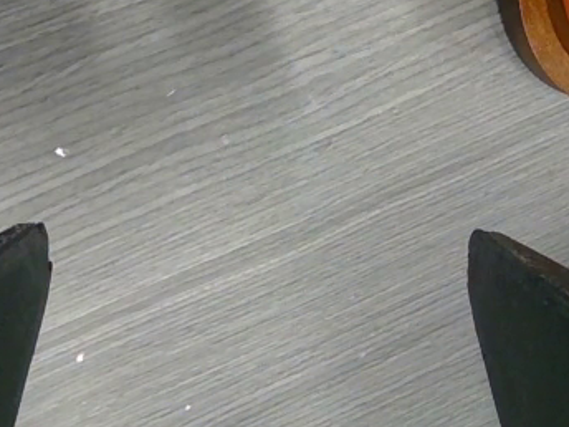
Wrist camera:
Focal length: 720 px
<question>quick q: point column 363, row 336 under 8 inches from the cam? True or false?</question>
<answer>false</answer>
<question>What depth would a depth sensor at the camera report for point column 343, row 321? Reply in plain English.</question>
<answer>Its depth is about 10.6 inches.</answer>
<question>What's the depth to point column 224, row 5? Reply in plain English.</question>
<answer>I'd estimate 8.0 inches.</answer>
